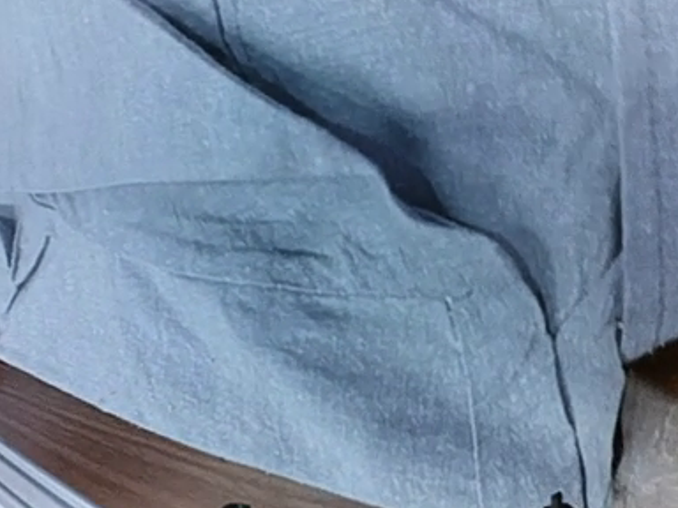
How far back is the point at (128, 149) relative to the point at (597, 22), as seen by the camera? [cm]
7.1
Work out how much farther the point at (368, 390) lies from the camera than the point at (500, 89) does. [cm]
3.1
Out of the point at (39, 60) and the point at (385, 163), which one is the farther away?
point at (39, 60)
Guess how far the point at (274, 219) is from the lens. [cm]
15.5
